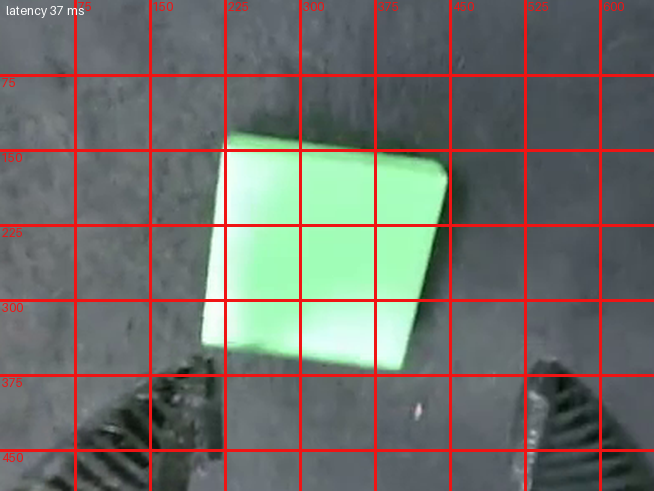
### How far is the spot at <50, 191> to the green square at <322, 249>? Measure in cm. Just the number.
4.9

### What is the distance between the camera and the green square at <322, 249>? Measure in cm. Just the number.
12.0

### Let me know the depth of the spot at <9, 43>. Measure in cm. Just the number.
11.8

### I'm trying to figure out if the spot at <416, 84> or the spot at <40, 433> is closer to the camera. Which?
spot at <416, 84>

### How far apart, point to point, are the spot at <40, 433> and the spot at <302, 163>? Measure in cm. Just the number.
8.2

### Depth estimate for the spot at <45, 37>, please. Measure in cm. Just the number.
11.8

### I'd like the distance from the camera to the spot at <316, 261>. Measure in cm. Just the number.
12.1

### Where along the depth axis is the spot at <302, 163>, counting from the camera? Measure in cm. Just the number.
11.5

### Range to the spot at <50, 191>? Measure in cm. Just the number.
12.8

